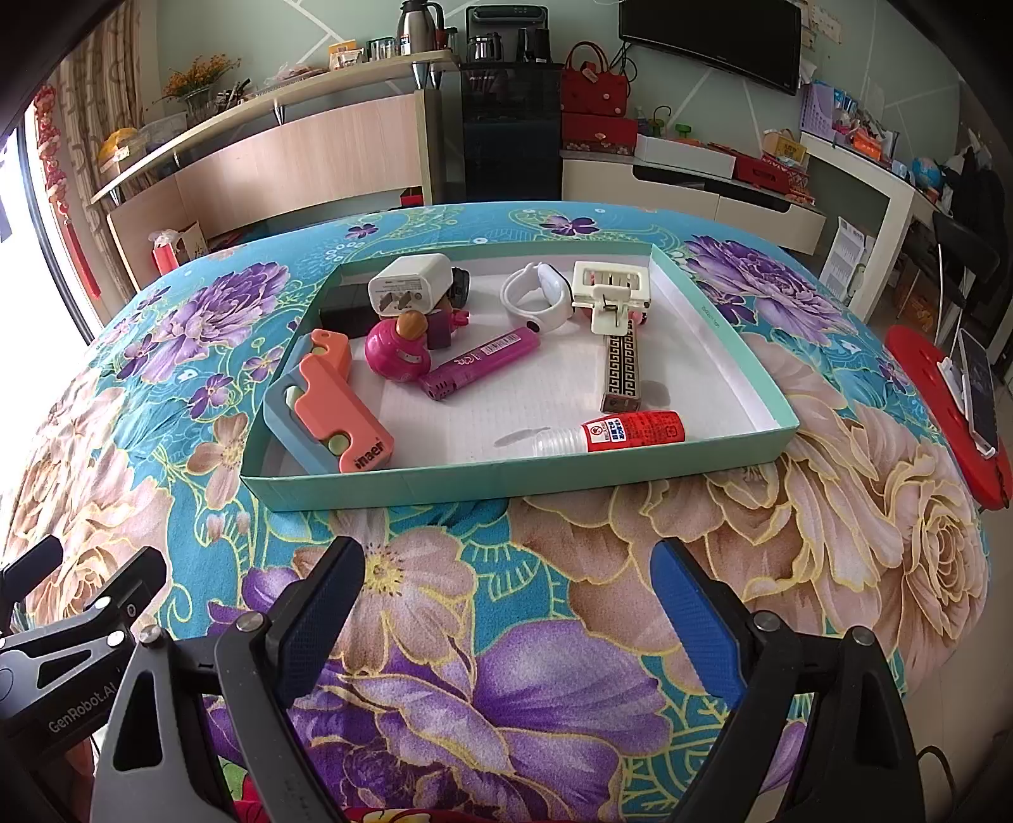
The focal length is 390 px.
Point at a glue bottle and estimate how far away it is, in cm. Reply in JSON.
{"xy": [627, 434], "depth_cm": 17.9}
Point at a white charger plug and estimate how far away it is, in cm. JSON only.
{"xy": [412, 285], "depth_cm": 21.3}
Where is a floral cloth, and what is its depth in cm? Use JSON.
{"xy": [570, 684], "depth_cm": 12.6}
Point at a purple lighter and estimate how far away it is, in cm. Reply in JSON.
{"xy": [482, 368], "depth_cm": 22.9}
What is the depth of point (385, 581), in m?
0.156
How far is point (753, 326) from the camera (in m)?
0.276
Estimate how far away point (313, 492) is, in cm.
16.6
